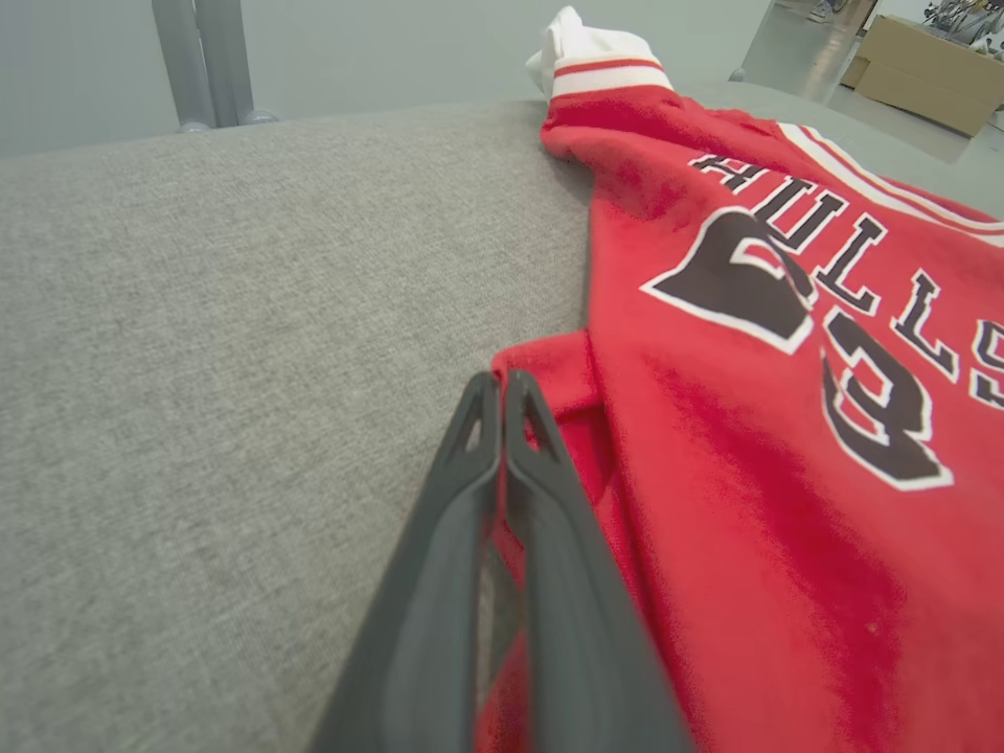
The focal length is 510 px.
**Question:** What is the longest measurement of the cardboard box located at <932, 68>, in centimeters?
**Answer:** It's about 62.8 cm long.

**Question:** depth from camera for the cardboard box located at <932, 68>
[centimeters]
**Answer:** The depth is 208.0 cm.

